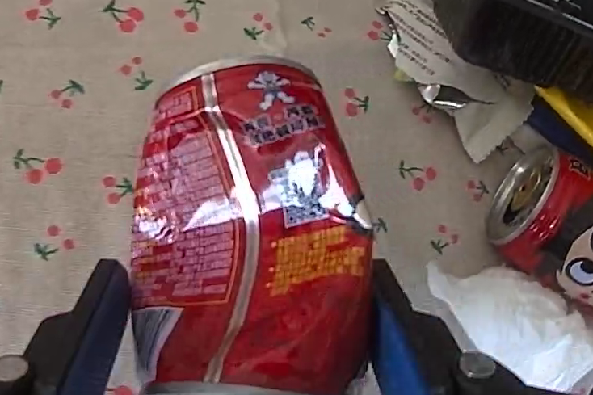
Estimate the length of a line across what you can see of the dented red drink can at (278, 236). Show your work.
Physical size ≈ 5.2 cm
Opposite edges: (132, 236), (372, 236)
Size in pixels = 372 - 132 = 240 px
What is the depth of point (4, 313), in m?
0.151
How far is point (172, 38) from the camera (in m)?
0.203
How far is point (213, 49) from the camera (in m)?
0.204
